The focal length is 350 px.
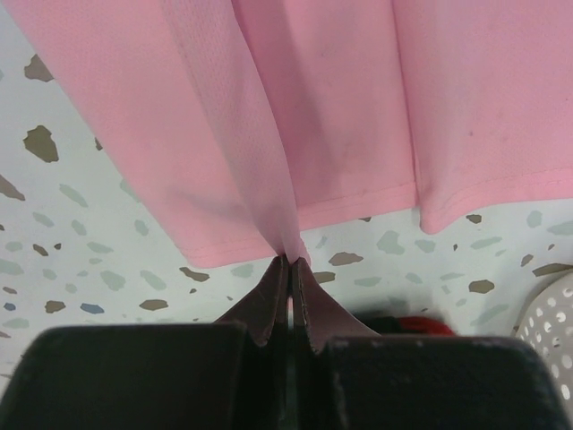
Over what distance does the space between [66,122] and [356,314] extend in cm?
21.4

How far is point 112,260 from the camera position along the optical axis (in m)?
0.218

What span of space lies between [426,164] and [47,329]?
292mm

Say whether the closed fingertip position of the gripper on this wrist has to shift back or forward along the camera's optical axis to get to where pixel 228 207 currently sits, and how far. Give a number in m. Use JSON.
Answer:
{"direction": "forward", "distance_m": 0.037}

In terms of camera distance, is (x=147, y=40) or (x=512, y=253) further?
(x=512, y=253)

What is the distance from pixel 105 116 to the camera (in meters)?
0.155

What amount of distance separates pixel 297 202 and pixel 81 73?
11.2 centimetres

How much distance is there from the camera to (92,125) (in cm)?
15.7

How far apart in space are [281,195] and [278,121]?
3.6cm

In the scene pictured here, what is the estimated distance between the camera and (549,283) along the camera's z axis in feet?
0.788

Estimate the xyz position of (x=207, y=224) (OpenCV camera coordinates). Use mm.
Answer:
(-48, 2, 196)

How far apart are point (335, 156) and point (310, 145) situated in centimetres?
1.4

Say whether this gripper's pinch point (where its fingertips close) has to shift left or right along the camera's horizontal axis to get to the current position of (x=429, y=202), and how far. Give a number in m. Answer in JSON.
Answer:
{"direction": "right", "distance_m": 0.071}

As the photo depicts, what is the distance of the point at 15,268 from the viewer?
22.2 cm

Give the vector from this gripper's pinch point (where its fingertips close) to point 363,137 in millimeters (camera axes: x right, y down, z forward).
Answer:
(34, -57, 16)

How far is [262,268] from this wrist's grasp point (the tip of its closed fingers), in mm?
79

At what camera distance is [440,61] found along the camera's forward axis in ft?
0.458

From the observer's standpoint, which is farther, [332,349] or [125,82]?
[125,82]

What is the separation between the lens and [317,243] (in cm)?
21.2

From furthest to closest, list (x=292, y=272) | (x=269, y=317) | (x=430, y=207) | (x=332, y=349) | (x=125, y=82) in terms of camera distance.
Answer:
1. (x=430, y=207)
2. (x=125, y=82)
3. (x=292, y=272)
4. (x=269, y=317)
5. (x=332, y=349)

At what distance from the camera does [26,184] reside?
180 mm

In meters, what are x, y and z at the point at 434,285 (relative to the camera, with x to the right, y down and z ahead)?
(0.096, 0.044, 0.240)

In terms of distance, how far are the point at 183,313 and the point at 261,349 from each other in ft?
0.760

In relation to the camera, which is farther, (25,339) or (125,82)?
(25,339)

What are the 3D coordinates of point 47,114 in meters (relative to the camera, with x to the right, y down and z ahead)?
(-0.110, -0.048, 0.156)

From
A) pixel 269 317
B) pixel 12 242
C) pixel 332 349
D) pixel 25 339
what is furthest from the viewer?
pixel 25 339

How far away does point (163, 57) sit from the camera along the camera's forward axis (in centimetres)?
14.1
